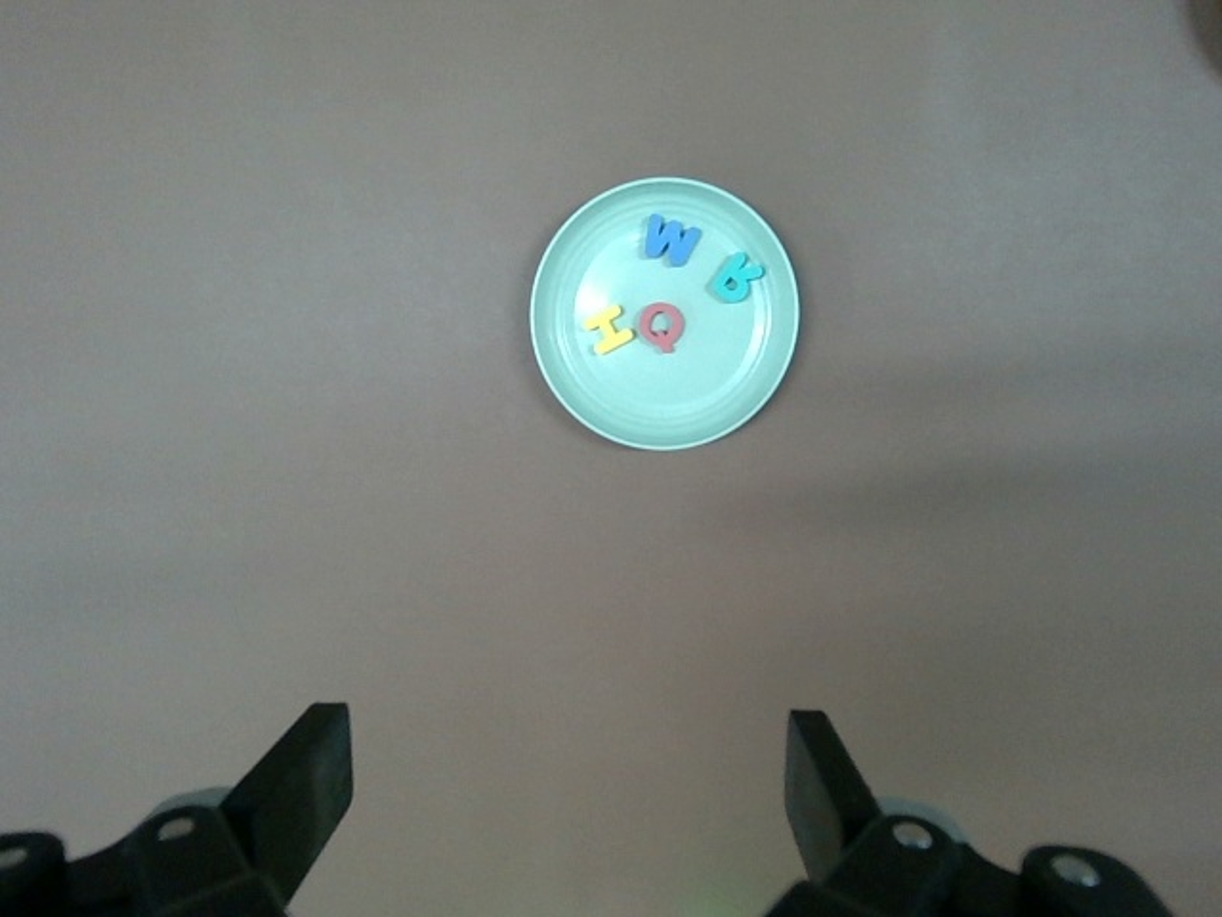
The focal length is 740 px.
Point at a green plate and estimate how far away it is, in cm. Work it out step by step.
Position in the image: (688, 390)
Edge pixels: (664, 178), (664, 449)
Span in the image = 449 - 178 = 271 px
Physical span: about 20.0 cm
Depth = focal length * physical span / span in the image = 740 * 20.0 / 271 = 54.6 cm
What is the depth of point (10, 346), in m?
0.599
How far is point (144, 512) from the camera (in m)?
0.621
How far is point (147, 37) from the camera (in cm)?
55.2
